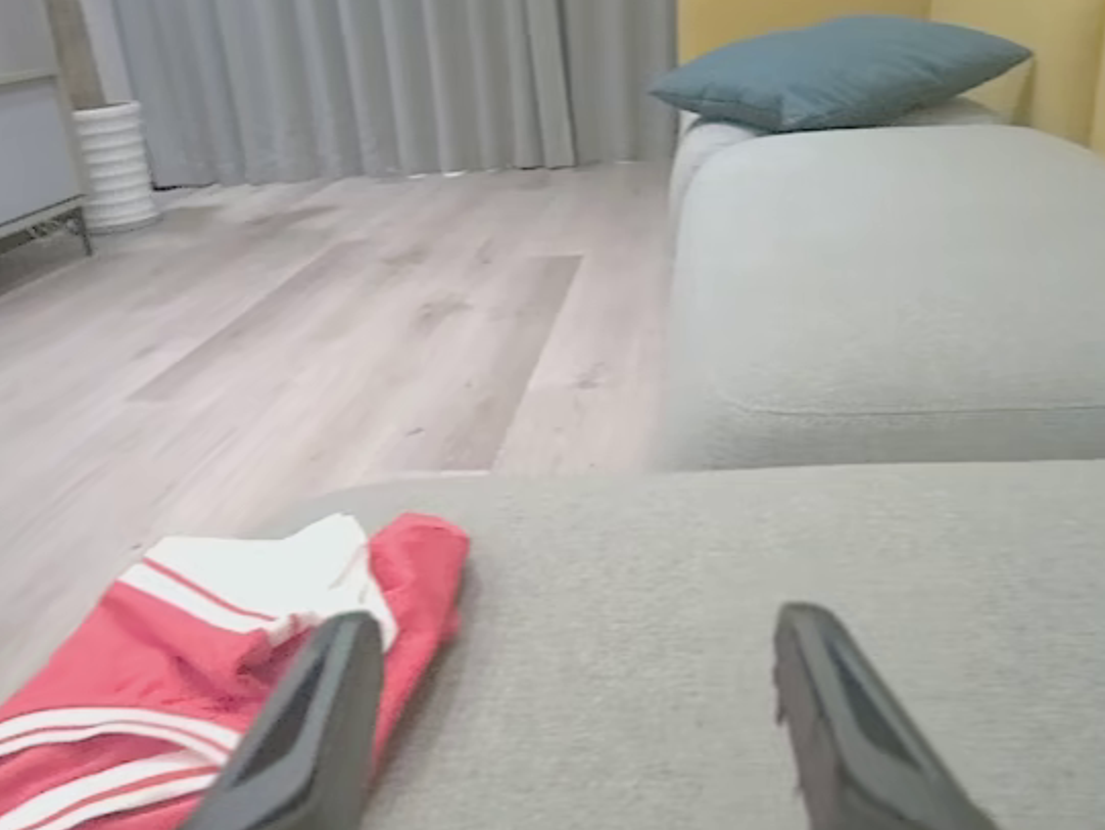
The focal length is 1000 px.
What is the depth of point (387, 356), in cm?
188.8
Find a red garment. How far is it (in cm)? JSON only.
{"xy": [50, 808], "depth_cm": 25.5}
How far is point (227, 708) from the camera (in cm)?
30.4
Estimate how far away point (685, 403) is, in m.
0.747
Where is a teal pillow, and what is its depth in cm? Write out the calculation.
Position in the image: (848, 72)
Endpoints: (652, 92), (1030, 54)
Size in the image = √((1030 - 652)² + (92 - 54)²) = 380 px
True size ≈ 66.0 cm
Depth = focal length × true size / size in the image = 1000 × 66.0 / 380 = 173.7 cm
